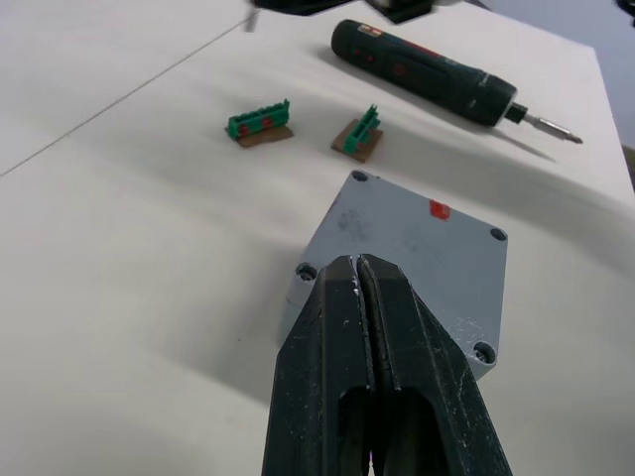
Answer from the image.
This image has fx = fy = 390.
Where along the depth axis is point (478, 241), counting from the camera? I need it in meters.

0.161 m.

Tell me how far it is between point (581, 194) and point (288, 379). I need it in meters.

0.315 m.

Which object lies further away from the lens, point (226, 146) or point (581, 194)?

Point (581, 194).

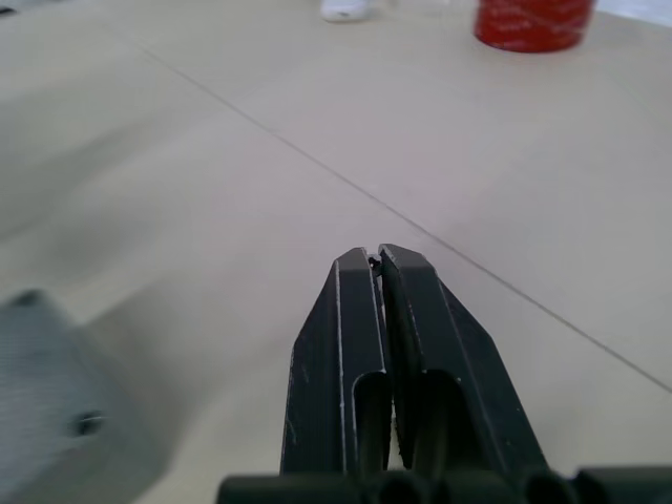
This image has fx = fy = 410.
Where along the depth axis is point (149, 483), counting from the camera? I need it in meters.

0.151 m.

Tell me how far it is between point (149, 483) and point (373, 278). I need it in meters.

0.136 m.

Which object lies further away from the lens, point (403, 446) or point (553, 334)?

Point (553, 334).

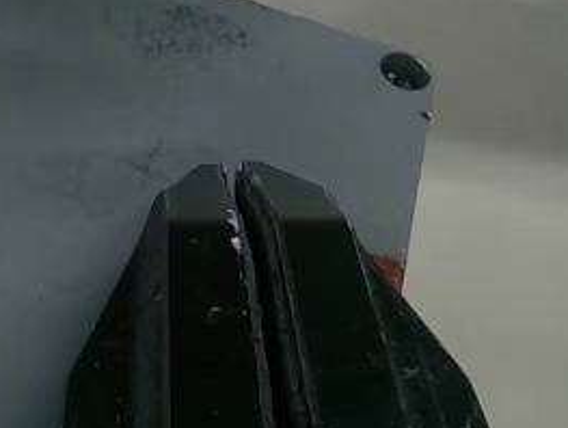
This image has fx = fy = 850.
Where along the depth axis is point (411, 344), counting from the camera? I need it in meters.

0.072 m.

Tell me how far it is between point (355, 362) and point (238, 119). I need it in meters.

0.057 m.

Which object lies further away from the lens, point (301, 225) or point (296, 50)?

Point (296, 50).

